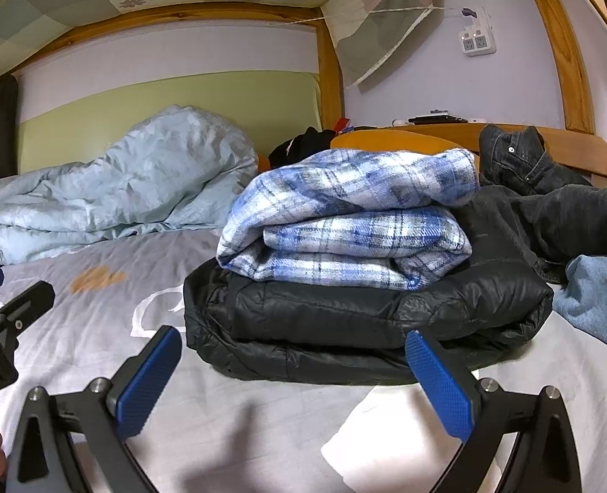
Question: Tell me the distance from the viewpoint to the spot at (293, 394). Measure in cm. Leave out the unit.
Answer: 16.2

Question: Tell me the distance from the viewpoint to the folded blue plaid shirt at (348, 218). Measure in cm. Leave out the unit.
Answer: 15.4

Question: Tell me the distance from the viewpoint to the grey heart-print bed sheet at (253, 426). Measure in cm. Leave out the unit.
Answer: 13.7

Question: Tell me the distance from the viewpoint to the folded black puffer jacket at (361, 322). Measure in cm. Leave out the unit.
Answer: 14.4

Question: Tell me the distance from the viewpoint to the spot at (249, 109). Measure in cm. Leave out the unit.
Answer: 99.5

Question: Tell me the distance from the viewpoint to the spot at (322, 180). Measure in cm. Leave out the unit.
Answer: 15.0

